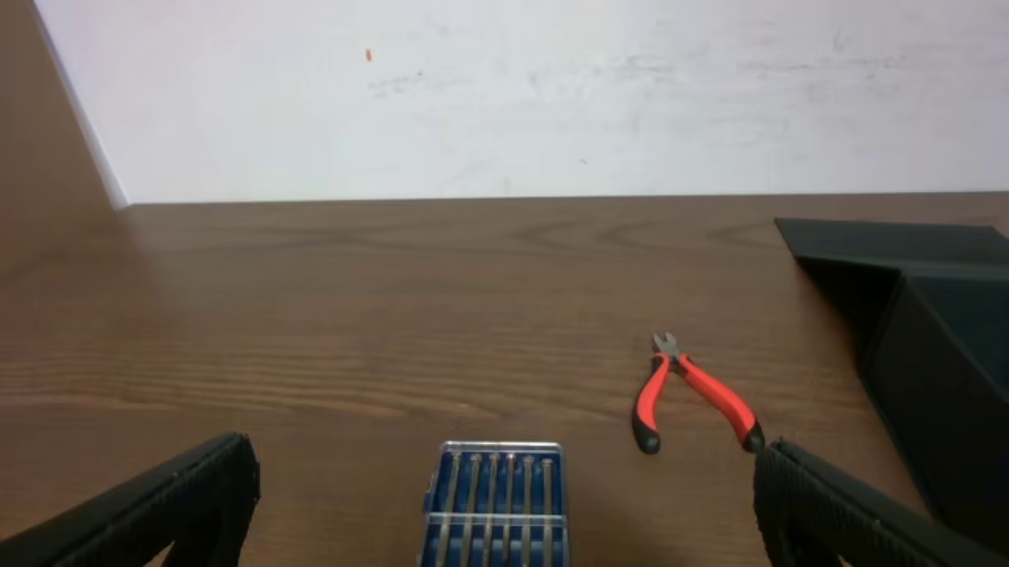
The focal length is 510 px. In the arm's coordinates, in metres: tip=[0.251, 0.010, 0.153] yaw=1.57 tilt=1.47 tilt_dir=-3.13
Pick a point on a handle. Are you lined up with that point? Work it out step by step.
Handle: pixel (642, 416)
Where the gripper would land if it went straight down: below the picture
Offset right in the picture ≈ 0.072 m
Offset up in the picture ≈ 0.154 m
Picture right, in the arm's axes = (cos(yaw), sin(yaw)) = (cos(1.57), sin(1.57)) = (0.001, 1.000)
Picture up, in the arm's axes = (-sin(yaw), cos(yaw)) = (-1.000, 0.001)
Move = offset right · picture right + offset up · picture up = 0.072 · (0.001, 1.000) + 0.154 · (-1.000, 0.001) = (-0.154, 0.072) m
Goal = tip + move = (0.251, 0.010) + (-0.154, 0.072) = (0.097, 0.082) m
Length of the move = √((-0.154)² + 0.072²) = 0.170 m
Lined up (within 0.02 m)? 0.170 ≥ 0.02, so no
